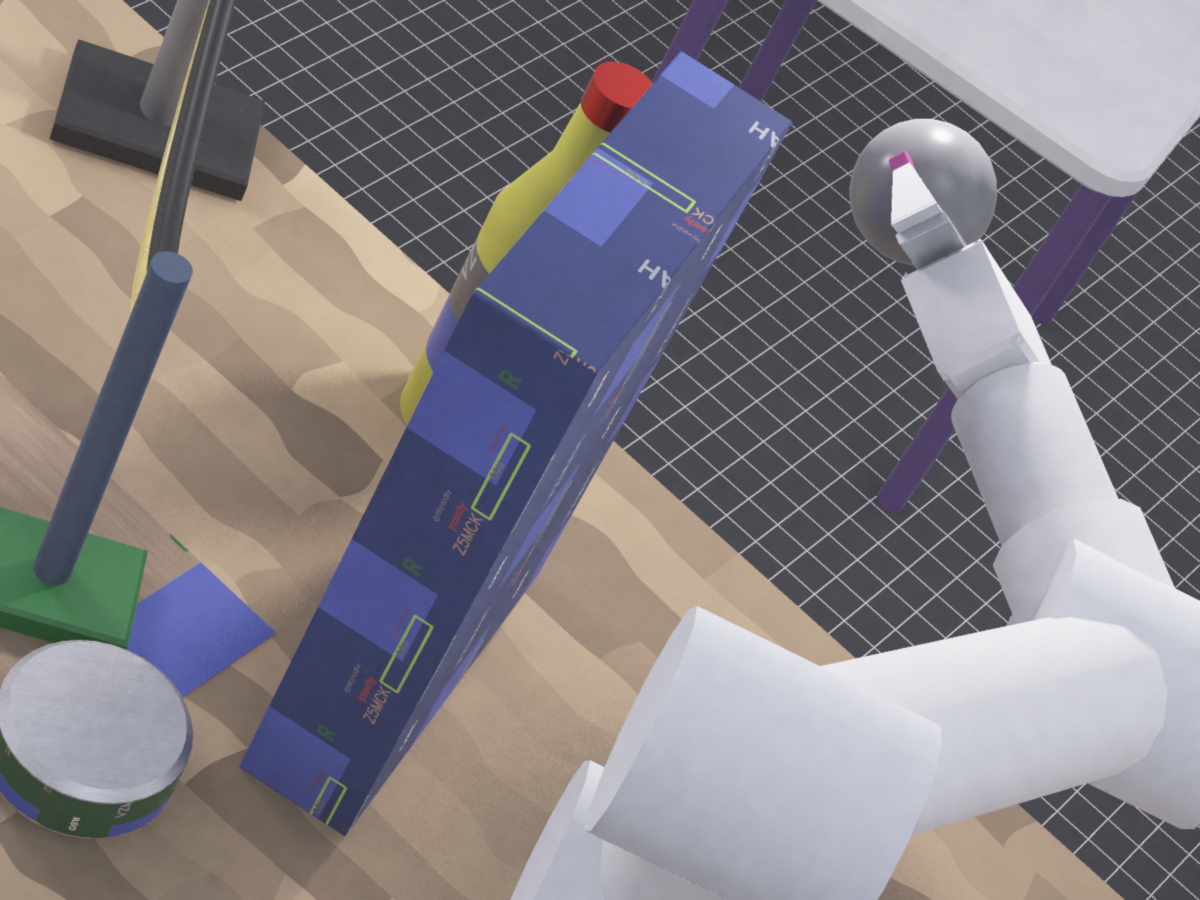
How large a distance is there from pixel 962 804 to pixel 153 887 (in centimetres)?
37.5

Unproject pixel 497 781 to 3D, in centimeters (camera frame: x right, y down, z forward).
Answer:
(-4.7, 15.1, 147.0)

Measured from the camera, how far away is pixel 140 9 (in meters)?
3.136

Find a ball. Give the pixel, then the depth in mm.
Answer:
[939,171], 1430 mm

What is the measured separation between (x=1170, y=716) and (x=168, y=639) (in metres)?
0.455

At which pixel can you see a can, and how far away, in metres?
(90,739), 1.356 metres

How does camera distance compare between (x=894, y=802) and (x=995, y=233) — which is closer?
(x=894, y=802)

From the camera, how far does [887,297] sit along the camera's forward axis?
326.9cm

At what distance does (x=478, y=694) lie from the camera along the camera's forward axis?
1500 mm

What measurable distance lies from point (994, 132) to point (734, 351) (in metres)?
0.561

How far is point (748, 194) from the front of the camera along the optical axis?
4.480ft

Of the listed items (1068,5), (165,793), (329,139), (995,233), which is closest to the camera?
(165,793)

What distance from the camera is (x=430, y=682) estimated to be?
4.412 feet

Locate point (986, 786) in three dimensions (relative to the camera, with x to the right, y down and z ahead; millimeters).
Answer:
(142, 124, 1183)

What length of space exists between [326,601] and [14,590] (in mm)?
166

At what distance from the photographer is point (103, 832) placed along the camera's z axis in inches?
53.50

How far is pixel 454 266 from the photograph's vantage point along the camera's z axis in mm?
3058

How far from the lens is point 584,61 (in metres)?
3.341

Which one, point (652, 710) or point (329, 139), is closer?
point (652, 710)
